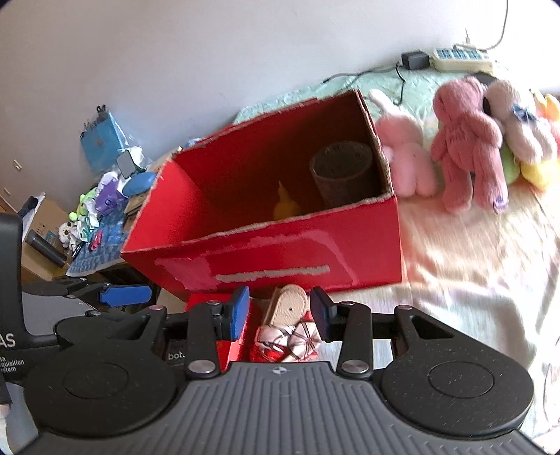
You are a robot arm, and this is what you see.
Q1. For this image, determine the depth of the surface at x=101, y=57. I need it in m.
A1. 0.503 m

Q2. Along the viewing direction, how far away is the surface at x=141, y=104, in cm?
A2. 64.5 cm

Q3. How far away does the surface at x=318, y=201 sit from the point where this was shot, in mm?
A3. 329 mm

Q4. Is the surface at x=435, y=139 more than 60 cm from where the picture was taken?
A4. No

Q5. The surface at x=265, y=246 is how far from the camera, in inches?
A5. 7.5 in

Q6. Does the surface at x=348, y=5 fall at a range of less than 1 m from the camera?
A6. Yes

